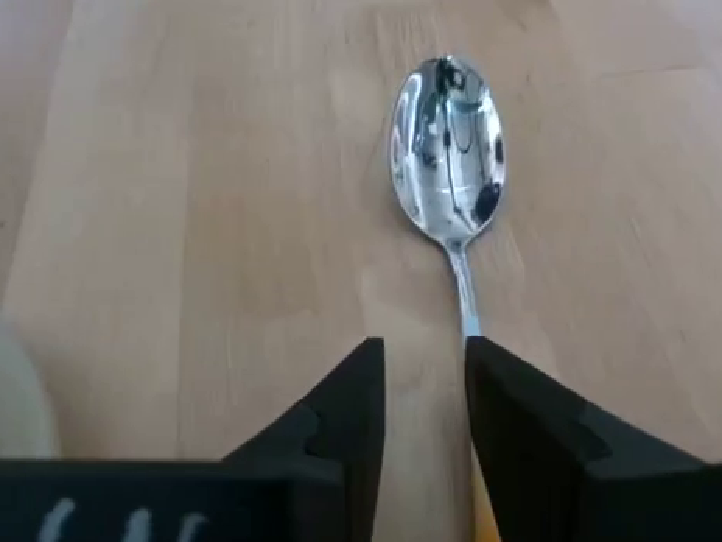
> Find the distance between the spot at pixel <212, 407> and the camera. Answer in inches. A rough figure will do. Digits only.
5
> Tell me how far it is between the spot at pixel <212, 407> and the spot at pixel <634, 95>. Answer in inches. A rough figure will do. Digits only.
7
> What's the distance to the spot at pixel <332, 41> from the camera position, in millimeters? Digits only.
186
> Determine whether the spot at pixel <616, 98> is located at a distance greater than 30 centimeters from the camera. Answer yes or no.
No
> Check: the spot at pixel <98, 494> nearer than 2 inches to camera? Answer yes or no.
Yes
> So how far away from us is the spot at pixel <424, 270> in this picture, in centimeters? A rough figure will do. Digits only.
14
